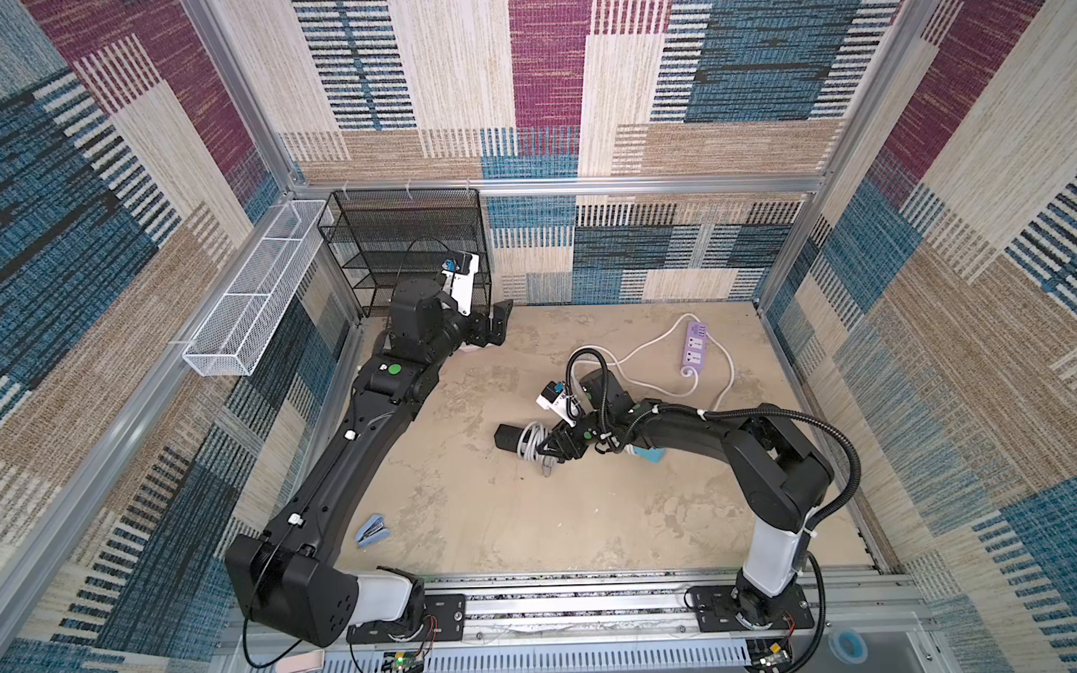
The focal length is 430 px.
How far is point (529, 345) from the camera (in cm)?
115.1
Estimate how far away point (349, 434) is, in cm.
46.2
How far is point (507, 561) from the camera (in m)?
0.813
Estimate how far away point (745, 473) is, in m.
0.510
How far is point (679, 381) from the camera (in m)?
1.067
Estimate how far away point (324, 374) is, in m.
1.108
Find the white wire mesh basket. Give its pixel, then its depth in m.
(235, 336), 0.720 m
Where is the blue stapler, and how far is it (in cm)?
(374, 531), 82.1 cm
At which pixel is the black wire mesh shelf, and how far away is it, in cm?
(384, 241), 110.2 cm
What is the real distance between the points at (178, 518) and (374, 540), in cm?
31.1
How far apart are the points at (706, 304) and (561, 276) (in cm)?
43.8
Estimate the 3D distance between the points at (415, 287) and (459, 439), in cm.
51.6
